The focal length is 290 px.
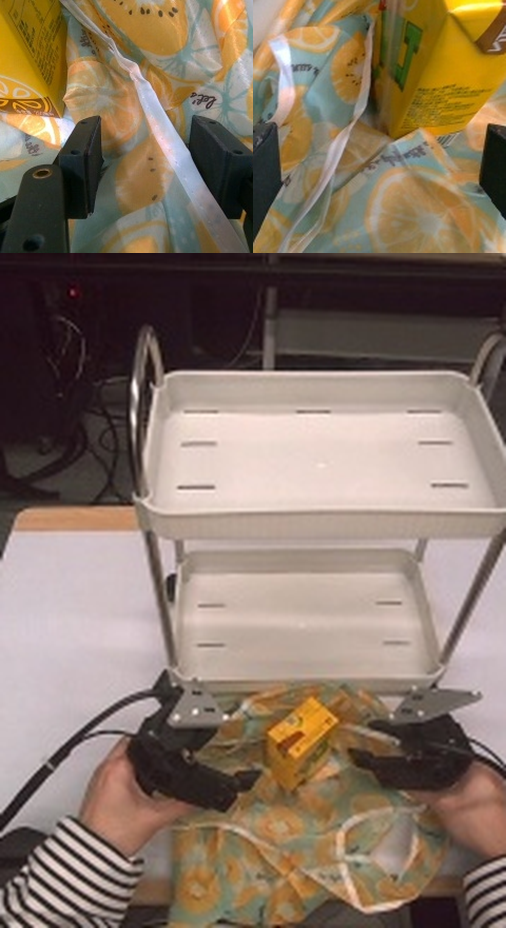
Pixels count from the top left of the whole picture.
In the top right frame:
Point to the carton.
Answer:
(451, 50)

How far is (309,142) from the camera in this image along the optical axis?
0.583 feet

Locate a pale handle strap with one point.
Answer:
(328,165)

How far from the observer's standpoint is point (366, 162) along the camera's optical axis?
168mm

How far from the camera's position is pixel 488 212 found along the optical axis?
0.153 m

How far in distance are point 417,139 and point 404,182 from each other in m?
0.025

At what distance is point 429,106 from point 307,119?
0.076 metres

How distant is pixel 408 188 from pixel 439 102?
0.157ft

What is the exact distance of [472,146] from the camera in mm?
196

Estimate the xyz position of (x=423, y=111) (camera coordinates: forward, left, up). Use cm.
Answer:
(15.4, -2.2, 0.8)

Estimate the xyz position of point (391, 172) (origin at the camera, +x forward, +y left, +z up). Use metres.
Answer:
(0.161, -0.006, -0.025)

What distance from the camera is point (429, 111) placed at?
0.506ft

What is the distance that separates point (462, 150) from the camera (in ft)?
0.641

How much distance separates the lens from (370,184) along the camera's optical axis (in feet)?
0.522

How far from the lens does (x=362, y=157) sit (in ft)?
0.560
